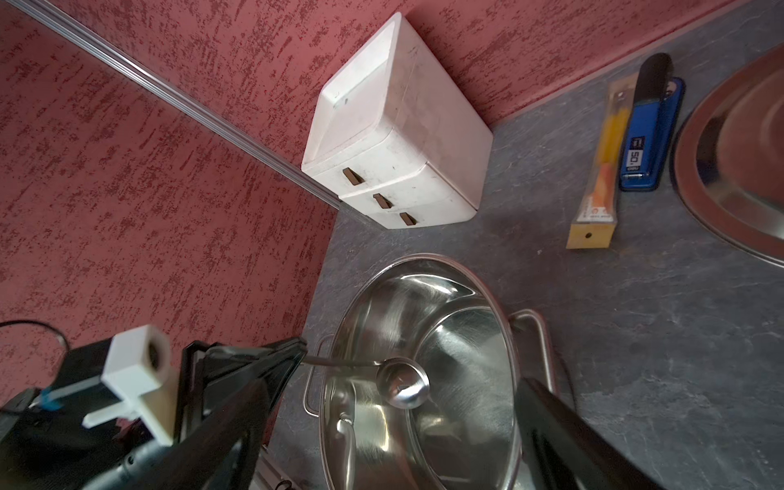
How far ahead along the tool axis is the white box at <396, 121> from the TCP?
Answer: Around 35.2 cm
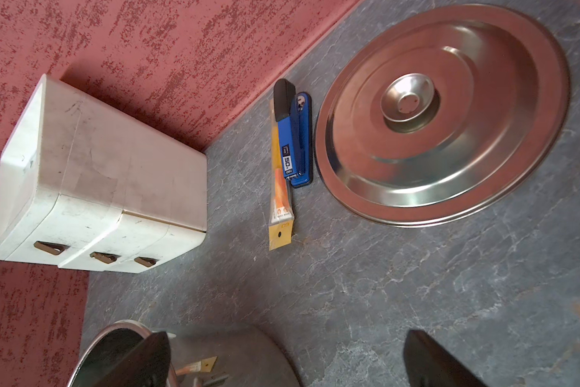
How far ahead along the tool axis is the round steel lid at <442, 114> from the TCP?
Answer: Around 22.7 cm
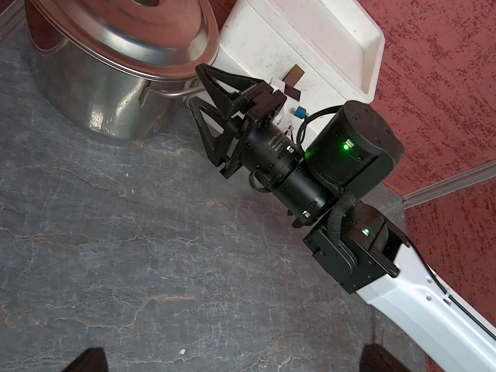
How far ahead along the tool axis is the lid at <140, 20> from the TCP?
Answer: Around 33.6 cm
